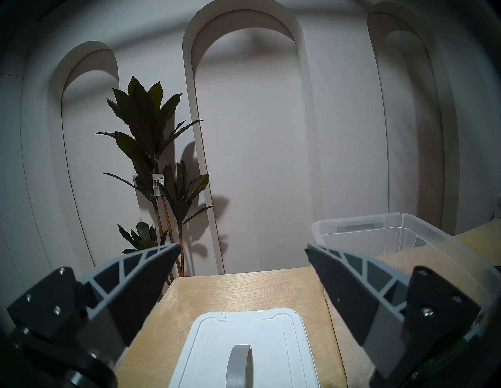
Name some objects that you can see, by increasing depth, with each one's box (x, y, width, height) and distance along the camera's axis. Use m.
- white plastic box: [169, 308, 150, 80]; 0.258 m
- green potted plant: [96, 77, 116, 199]; 0.924 m

